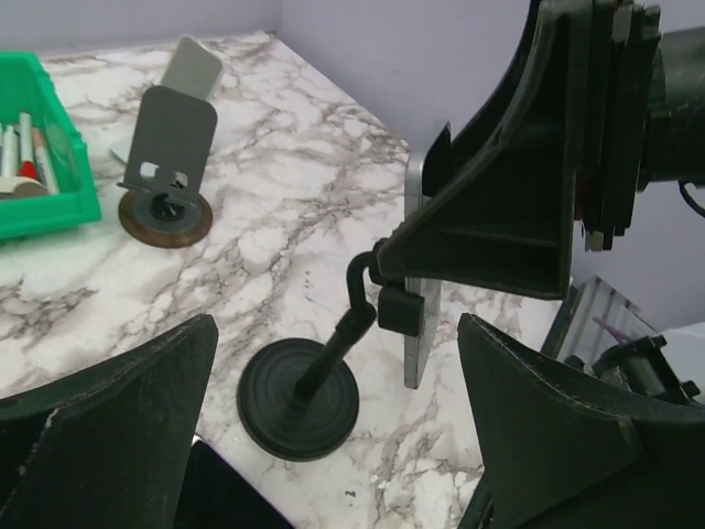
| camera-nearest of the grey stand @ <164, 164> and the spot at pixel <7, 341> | the spot at pixel <7, 341> |
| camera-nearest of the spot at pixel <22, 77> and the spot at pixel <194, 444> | the spot at pixel <194, 444> |
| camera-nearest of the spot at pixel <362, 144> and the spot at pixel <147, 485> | the spot at pixel <147, 485> |
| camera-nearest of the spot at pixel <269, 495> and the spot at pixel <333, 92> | the spot at pixel <269, 495> |
